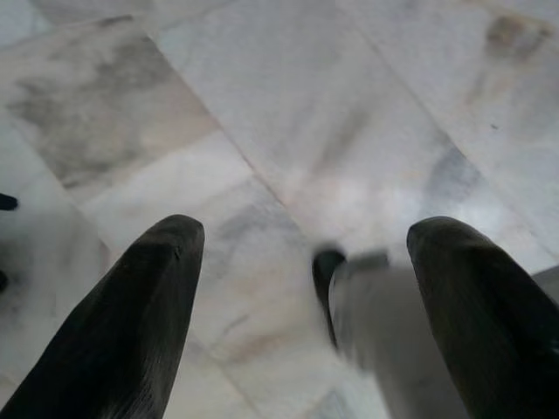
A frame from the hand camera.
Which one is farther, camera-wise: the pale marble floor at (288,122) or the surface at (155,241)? pale marble floor at (288,122)
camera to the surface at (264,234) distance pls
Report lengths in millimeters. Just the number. 650
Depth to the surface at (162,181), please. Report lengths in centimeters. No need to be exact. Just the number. 66
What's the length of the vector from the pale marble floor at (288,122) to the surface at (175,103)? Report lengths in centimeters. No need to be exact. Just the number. 22
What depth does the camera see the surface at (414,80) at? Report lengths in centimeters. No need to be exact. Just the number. 66
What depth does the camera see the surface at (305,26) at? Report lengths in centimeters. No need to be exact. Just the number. 68
